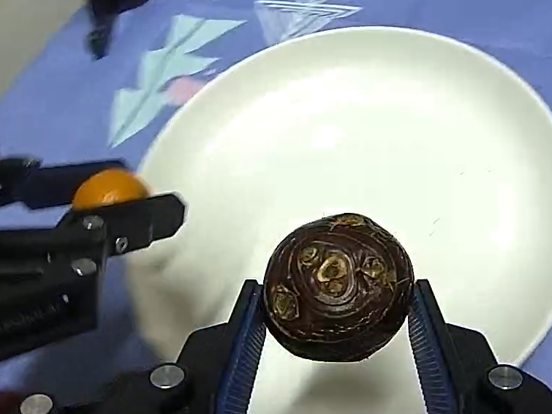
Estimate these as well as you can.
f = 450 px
Query: Reading the photo row by row from the top, which of the dark brown fruit at (337, 282) or the small orange fruit at (110, 186) would you reach first?
Result: the small orange fruit
Query: If the dark brown fruit at (337, 282) stays put and the small orange fruit at (110, 186) is nudged so they separate, which way is the small orange fruit at (110, 186) nudged, right or left, as the camera sees it?
Result: left
Query: Which side edge of the frame is the small orange fruit at (110, 186) farthest from: left or right?
Result: right
Query: If the arm drove the camera straight at either of the small orange fruit at (110, 186) or the dark brown fruit at (337, 282) at the same speed, which would leave less time to stop before impact?
Result: the dark brown fruit
Query: Suppose a cable pulls the small orange fruit at (110, 186) and the dark brown fruit at (337, 282) toward the lens at the same speed. Does the dark brown fruit at (337, 282) arrive first?
Result: yes
